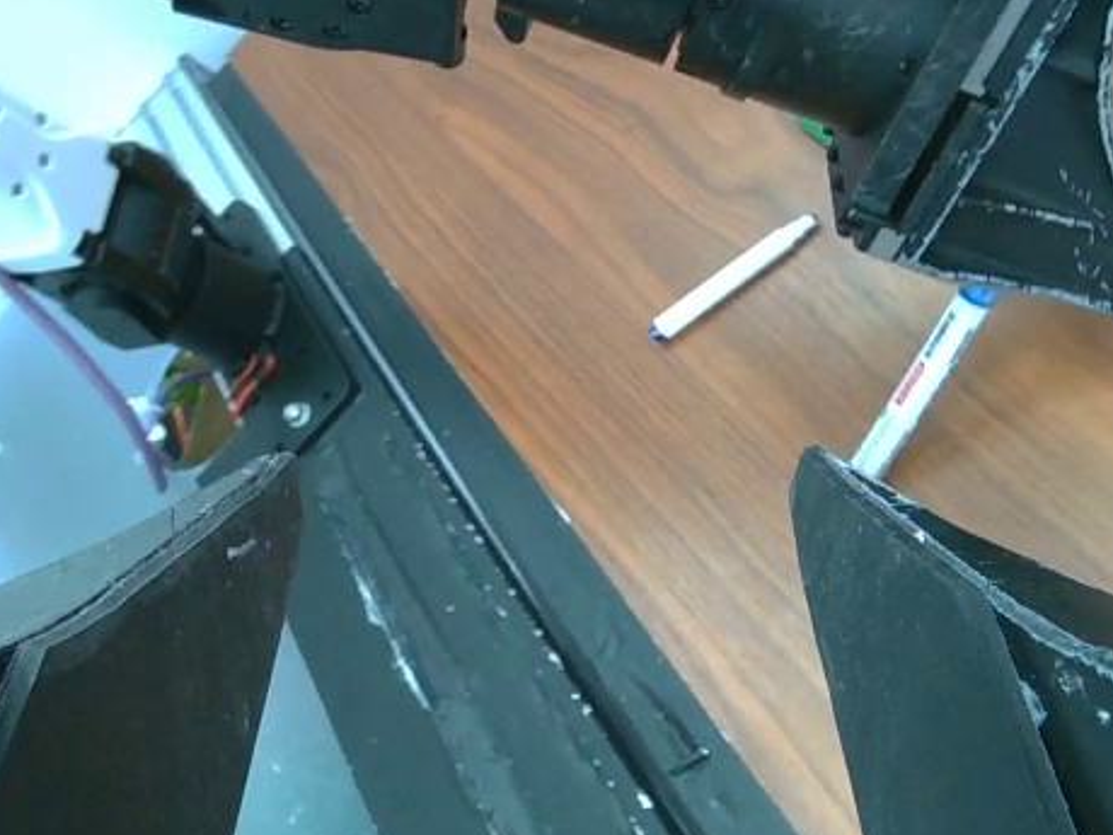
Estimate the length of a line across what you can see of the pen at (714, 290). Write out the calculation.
Physical size ≈ 8.4 cm
Endpoints: (651, 337), (814, 218)
Size in the image = √((814 - 651)² + (337 - 218)²) = 202 px
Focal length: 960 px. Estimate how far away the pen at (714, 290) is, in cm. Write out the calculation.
Distance from the camera = focal length × physical size / size in the image = 960 × 8.4 / 202 = 39.9 cm
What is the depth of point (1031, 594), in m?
0.092
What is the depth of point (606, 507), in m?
0.406
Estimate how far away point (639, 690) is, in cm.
37.0
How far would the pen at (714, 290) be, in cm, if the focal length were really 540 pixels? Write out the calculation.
Distance from the camera = focal length × physical size / size in the image = 540 × 8.4 / 202 = 22.5 cm
